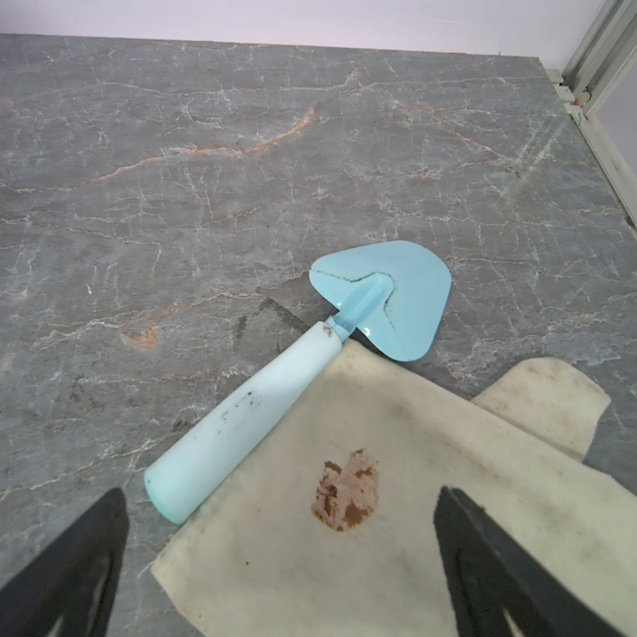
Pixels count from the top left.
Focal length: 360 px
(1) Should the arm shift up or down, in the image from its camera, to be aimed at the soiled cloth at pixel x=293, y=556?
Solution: Down.
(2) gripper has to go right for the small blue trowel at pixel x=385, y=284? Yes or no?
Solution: Yes.
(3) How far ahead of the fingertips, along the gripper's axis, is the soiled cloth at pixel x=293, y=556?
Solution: ~2.6 centimetres.
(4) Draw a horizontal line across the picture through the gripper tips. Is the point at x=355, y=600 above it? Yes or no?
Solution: No.
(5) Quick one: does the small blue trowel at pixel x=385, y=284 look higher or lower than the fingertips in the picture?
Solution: Higher.
